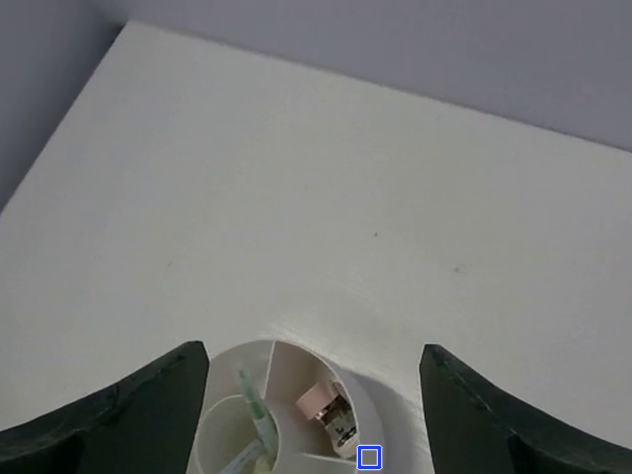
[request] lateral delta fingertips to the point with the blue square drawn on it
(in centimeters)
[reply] 3.1 cm to the right
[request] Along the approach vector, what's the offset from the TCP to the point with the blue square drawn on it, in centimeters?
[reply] About 5.2 cm
